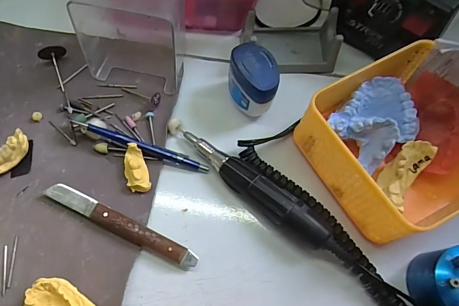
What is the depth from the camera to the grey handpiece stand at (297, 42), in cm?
34.3
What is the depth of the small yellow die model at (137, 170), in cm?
30.7
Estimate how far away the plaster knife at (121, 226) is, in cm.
29.1
